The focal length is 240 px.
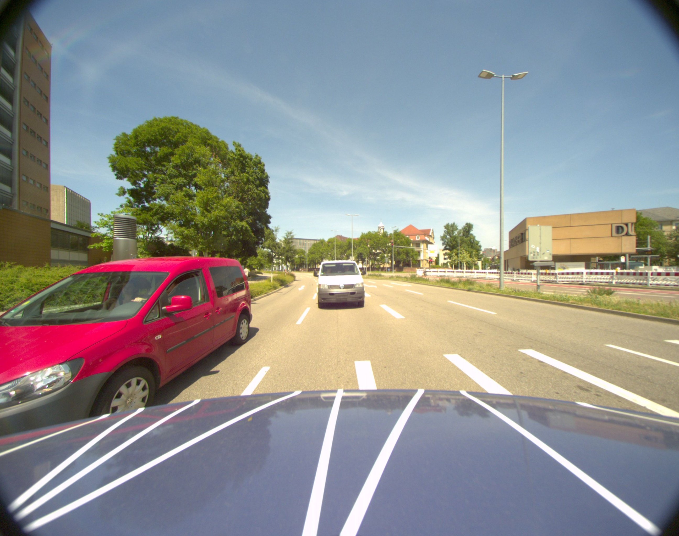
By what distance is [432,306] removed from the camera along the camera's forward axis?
984 centimetres

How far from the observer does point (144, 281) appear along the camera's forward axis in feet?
10.2

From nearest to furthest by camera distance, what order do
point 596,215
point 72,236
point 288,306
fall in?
1. point 288,306
2. point 72,236
3. point 596,215

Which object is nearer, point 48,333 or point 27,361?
point 27,361

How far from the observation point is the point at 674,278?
14292mm

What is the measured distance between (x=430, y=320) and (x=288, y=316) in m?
4.80

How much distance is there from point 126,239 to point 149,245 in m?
24.9

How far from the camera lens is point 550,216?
28.3 metres

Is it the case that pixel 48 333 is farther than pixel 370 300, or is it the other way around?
pixel 370 300

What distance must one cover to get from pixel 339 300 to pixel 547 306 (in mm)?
7746

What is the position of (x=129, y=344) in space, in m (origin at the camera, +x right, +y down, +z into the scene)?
(-2.15, 0.75, 2.42)

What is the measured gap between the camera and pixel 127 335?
2.45 m

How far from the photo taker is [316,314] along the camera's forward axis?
8.78 metres

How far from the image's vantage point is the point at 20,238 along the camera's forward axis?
14.8m

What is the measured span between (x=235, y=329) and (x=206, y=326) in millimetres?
1049

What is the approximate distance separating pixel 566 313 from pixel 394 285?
1368cm

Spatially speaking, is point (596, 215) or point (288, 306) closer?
point (288, 306)

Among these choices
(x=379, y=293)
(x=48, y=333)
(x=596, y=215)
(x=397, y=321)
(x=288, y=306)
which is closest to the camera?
(x=48, y=333)

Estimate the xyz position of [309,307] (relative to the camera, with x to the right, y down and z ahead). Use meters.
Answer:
(-1.39, 1.63, 10.46)

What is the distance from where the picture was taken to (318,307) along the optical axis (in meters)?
9.33

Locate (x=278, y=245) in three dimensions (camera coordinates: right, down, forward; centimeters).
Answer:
(-546, -219, 2076)

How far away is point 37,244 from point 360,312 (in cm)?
2268

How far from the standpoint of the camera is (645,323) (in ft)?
19.8
